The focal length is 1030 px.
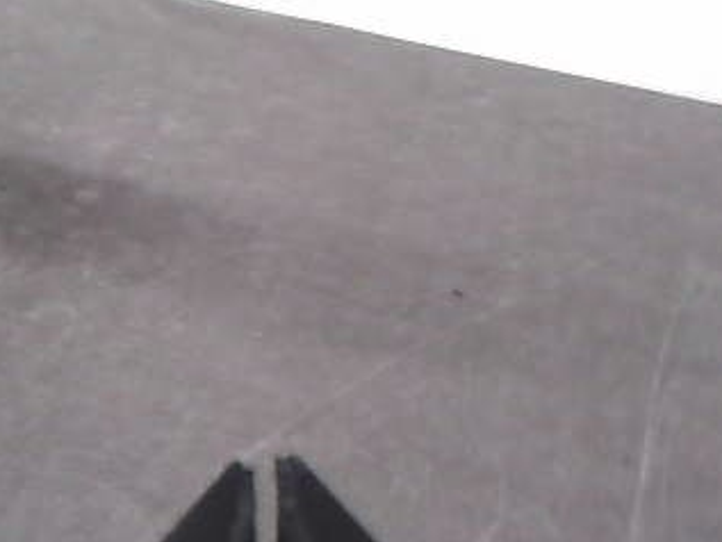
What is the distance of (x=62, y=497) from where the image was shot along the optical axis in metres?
0.345

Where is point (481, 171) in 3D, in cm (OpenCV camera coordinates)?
(6.8, -5.6, 59.0)

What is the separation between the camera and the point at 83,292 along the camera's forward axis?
435 mm

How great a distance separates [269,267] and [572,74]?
0.337 meters

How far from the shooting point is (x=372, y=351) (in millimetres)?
441

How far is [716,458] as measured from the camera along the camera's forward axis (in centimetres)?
42.8

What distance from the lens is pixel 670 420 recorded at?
0.443 metres

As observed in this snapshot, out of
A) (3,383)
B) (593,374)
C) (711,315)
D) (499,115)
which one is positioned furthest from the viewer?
(499,115)

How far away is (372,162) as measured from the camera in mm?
575

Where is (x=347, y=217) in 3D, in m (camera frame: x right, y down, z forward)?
(-0.007, -0.027, 0.525)

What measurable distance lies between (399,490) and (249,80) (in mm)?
330

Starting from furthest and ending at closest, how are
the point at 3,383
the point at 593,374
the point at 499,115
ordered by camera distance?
the point at 499,115, the point at 593,374, the point at 3,383

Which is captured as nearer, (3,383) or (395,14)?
(3,383)

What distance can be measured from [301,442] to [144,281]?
0.113 metres

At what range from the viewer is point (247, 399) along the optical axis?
1.319 feet

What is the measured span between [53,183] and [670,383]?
0.302 m

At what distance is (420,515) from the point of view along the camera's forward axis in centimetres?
37.2

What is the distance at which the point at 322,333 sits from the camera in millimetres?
445

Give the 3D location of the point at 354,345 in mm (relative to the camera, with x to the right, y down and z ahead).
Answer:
(-3, 32, 443)

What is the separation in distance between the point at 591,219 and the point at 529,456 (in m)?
0.196

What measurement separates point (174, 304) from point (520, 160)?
0.829ft

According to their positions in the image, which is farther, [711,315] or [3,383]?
[711,315]

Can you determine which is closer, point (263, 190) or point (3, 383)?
point (3, 383)
